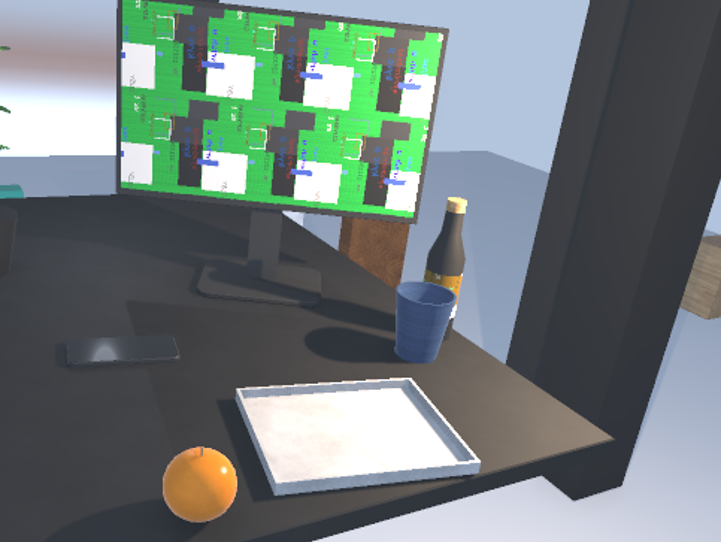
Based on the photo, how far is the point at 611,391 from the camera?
6.848 feet

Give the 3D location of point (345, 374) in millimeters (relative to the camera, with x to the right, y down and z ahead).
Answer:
(-22, 150, 1102)

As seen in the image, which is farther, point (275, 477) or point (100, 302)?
point (100, 302)

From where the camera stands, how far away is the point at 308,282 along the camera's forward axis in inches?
54.65

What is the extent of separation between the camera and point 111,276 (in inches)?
51.92

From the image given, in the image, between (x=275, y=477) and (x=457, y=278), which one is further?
(x=457, y=278)

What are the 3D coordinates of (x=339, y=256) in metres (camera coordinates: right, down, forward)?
(-0.044, -0.031, 1.577)

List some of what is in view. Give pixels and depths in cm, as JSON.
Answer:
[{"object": "cup", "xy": [421, 320], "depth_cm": 112.9}, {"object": "monitor", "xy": [273, 123], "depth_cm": 127.2}, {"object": "tray", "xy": [351, 435], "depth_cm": 94.8}]

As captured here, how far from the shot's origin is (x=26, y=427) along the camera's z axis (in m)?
0.87

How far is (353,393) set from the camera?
3.432 ft

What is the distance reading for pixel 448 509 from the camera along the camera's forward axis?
2085mm

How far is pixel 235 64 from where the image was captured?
1234 millimetres

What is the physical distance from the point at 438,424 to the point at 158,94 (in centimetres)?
70.1

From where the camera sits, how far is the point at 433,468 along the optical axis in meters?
0.89

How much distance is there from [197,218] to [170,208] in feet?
0.30

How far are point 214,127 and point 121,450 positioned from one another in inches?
24.02

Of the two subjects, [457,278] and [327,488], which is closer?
[327,488]

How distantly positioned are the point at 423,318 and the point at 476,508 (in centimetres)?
116.7
